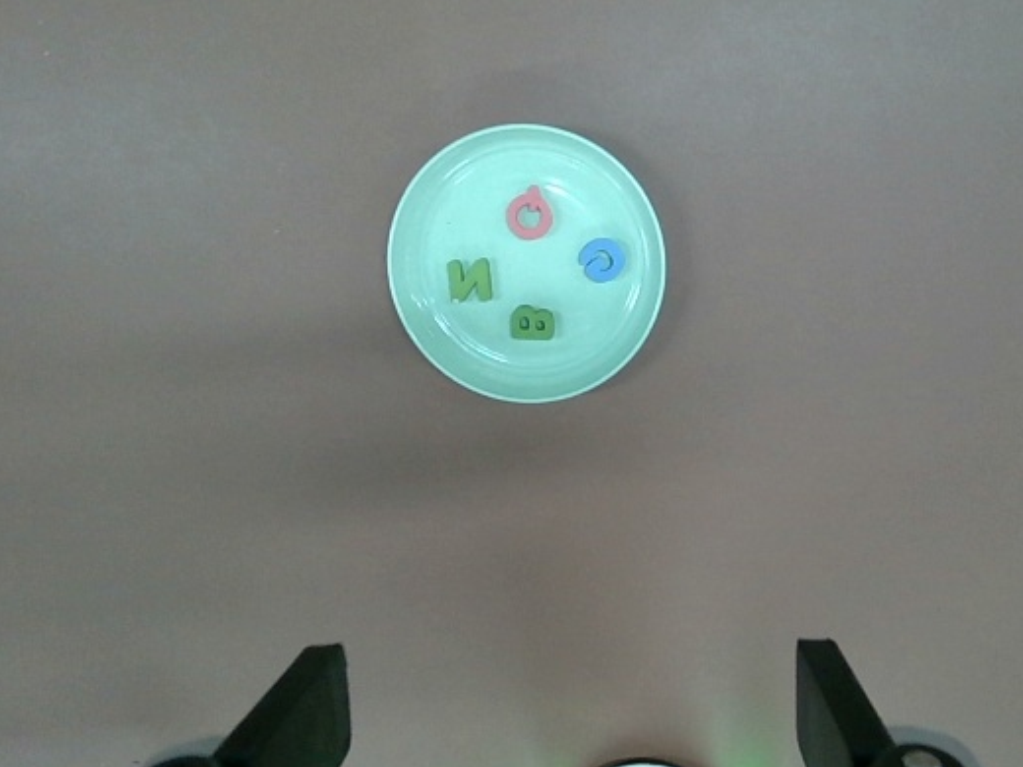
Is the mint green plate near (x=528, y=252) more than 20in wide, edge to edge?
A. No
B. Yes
A
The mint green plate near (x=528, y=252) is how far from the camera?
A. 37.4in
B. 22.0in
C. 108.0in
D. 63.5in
B
